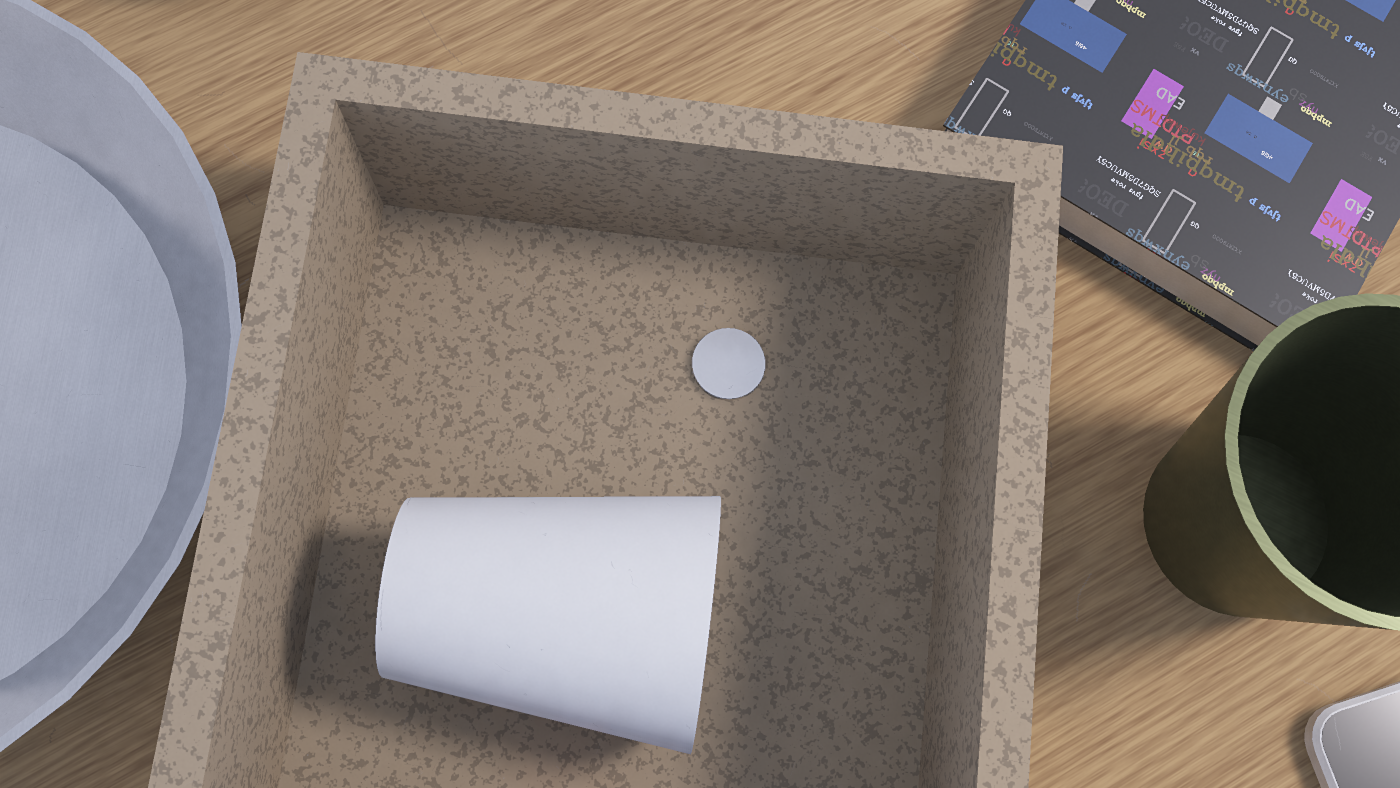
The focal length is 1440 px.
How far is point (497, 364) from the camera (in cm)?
42.7
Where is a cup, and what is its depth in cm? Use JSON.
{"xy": [556, 607], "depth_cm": 34.8}
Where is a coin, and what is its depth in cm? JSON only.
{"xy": [728, 364], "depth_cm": 42.8}
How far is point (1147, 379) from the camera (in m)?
0.438
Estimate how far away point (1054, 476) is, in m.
0.429
